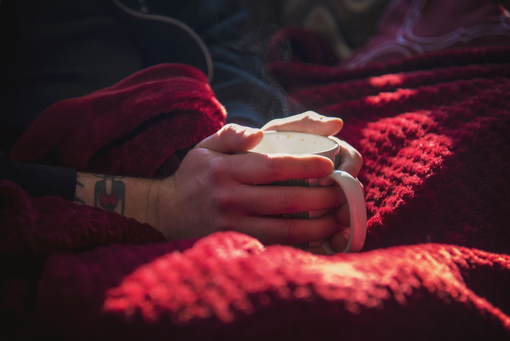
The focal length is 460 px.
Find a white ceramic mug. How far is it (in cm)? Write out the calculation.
Position in the image: (336, 176)
Edge pixels: (285, 131), (364, 239)
Span in the image = sqrt((364 - 285)^2 + (239 - 131)^2) = 134 px
Actual span: about 11.0 cm
Distance = focal length * actual span / span in the image = 460 * 11.0 / 134 = 37.8 cm
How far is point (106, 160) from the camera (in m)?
0.46
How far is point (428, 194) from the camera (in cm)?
40.8
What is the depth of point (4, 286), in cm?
29.5
